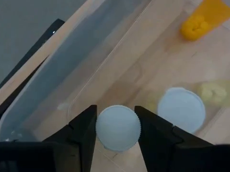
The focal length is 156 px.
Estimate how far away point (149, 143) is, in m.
0.080
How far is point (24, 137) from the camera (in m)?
0.149
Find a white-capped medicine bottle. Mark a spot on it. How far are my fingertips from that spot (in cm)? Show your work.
Where the fingertips would meet: at (118, 114), depth ≈ 11.0 cm
White-capped medicine bottle: at (117, 128), depth ≈ 8.8 cm
Ahead = object depth − fingertip depth = 8.8 − 11.0 = -2.2 cm
Right of the fingertips ≈ -0.2 cm
Down from the fingertips ≈ 0.5 cm
Straight-line distance = √(ahead² + right² + down²) = √((-2.2)² + (-0.2)² + 0.5²) = 2.3 cm
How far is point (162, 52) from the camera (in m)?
0.144
